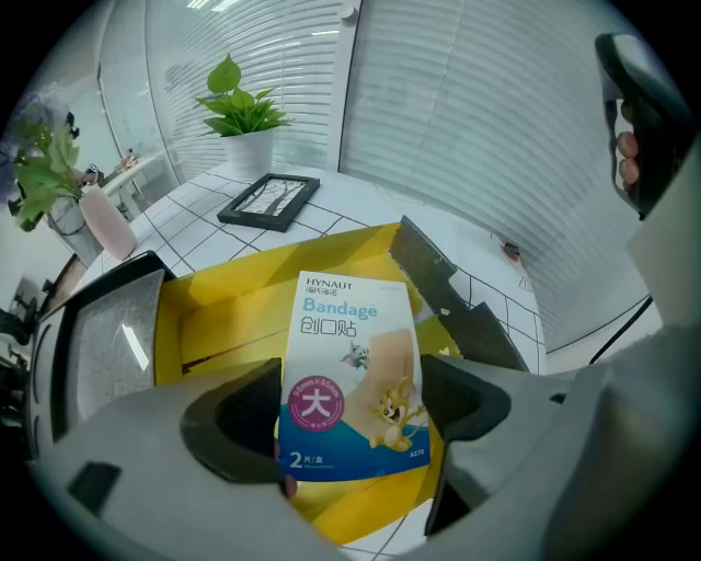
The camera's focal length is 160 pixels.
Q: Distance of the open yellow container at (x=220, y=308) from the lens? Use cm.
A: The camera is separated from the open yellow container at (x=220, y=308) by 12.9 cm.
Q: The small package at (x=353, y=378) — depth? Use cm.
A: Along the camera's viewing axis, the small package at (x=353, y=378) is 9.0 cm out.
Q: The surface at (x=306, y=416) vs the surface at (x=225, y=307): is the first one farther from the camera? Answer yes or no.
A: No
Q: What distance separates the surface at (x=446, y=217) from the camera? Use cm.
A: The camera sees the surface at (x=446, y=217) at a depth of 29.1 cm.
Q: distance from camera to the surface at (x=428, y=357)? Use cm.
A: The surface at (x=428, y=357) appears at a camera distance of 8.9 cm.
Q: For the surface at (x=312, y=366) and the surface at (x=203, y=252), whose distance to the camera is larger?
A: Of the two, the surface at (x=312, y=366) and the surface at (x=203, y=252), the farther is the surface at (x=203, y=252).
